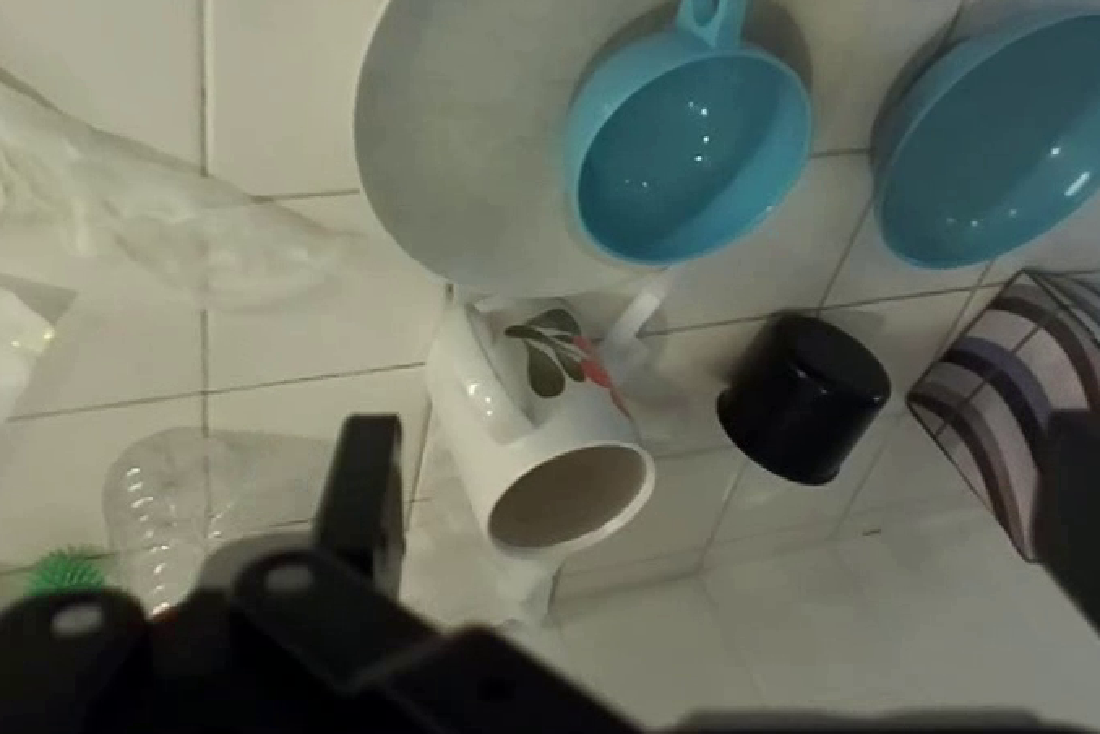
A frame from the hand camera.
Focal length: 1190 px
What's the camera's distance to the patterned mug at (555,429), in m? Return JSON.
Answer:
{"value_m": 0.501}
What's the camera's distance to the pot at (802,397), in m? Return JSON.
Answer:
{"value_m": 0.606}
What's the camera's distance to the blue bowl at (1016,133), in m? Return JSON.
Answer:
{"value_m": 0.579}
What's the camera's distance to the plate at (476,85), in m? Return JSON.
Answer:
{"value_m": 0.473}
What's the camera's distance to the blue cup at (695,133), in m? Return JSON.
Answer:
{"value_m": 0.498}
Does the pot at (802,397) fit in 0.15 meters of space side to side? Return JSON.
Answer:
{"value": true}
